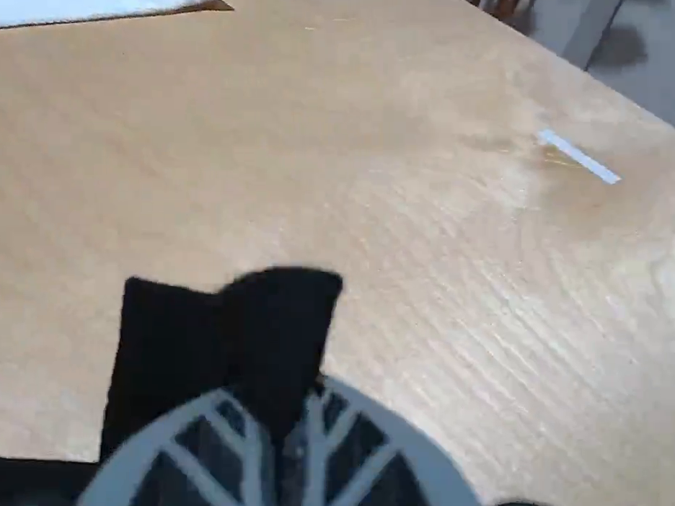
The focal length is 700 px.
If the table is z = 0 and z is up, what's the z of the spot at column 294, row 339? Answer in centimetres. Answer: Around 6.5 centimeters
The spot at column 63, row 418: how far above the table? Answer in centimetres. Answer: Around 0.0 centimeters
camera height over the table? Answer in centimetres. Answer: Around 14.9 centimeters
